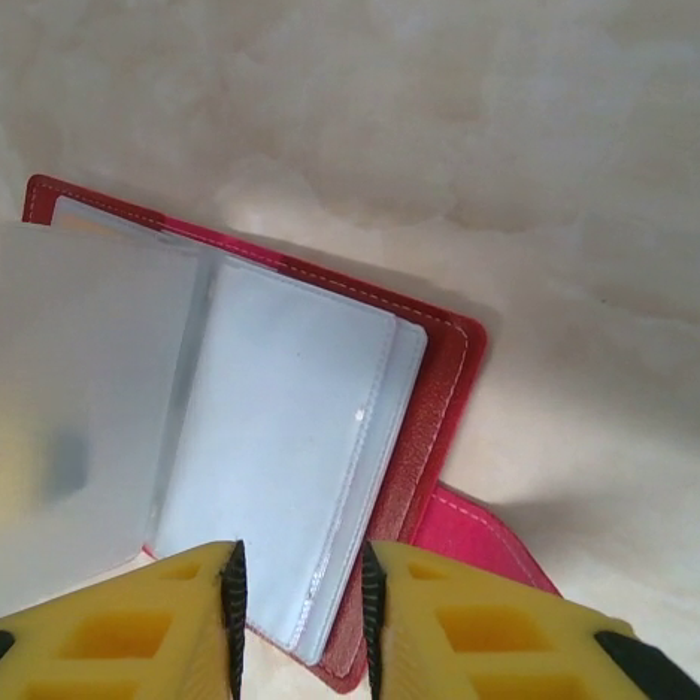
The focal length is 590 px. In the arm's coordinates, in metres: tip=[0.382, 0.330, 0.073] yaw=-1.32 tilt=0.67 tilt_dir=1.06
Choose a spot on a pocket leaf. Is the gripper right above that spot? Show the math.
Pocket leaf: at (76, 432)
Going straight down, the gripper lands at: (424, 489)
Error right in the picture ≈ -0.080 m
Error up in the picture ≈ 0.014 m
Picture right, in the arm's axes = (cos(yaw), sin(yaw)) = (cos(-1.32), sin(-1.32)) = (0.248, -0.969)
Picture up, in the arm's axes = (-sin(yaw), cos(yaw)) = (0.969, 0.248)
Move = error right × picture right + error up × picture up = -0.080 × (0.248, -0.969) + 0.014 × (0.969, 0.248) = (-0.006, 0.081) m
New position = tip + move = (0.382, 0.330) + (-0.006, 0.081) = (0.376, 0.411) m
Length of the move = √((-0.006)² + 0.081²) = 0.081 m
Lined up (within 0.02 m)? 0.081 ≥ 0.02, so no
